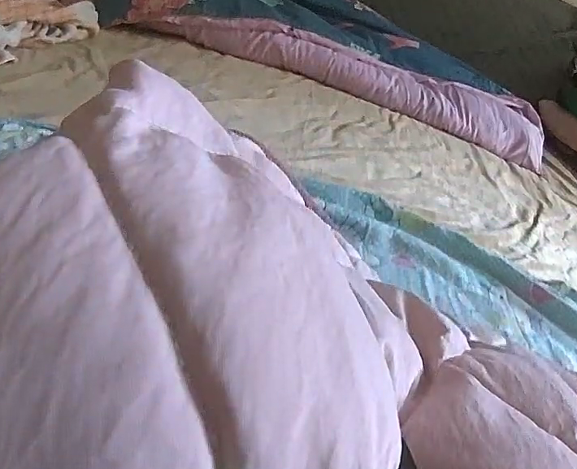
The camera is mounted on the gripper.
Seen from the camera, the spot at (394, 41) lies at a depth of 124.4 centimeters.
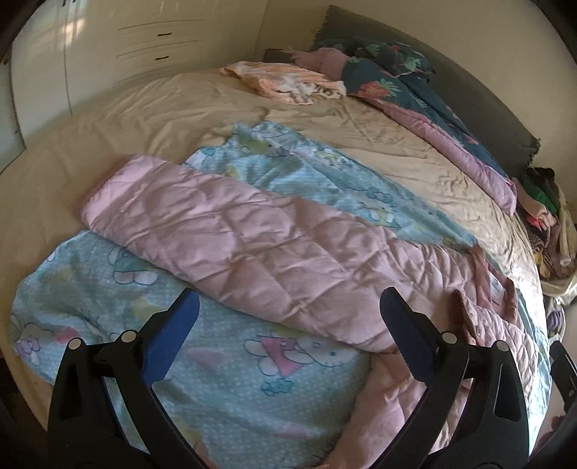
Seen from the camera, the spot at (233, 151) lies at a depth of 35.6 centimeters.
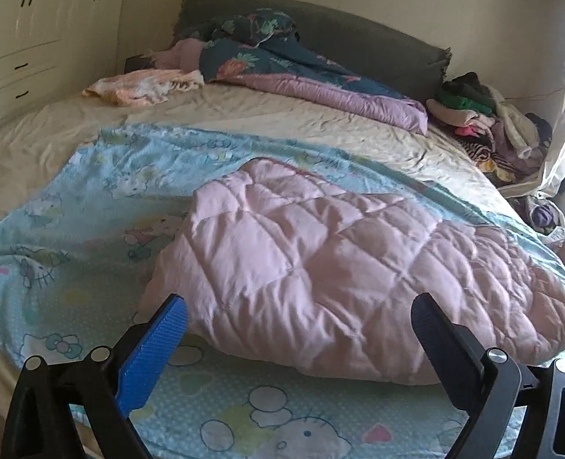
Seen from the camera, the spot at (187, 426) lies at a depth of 18.1 centimeters.
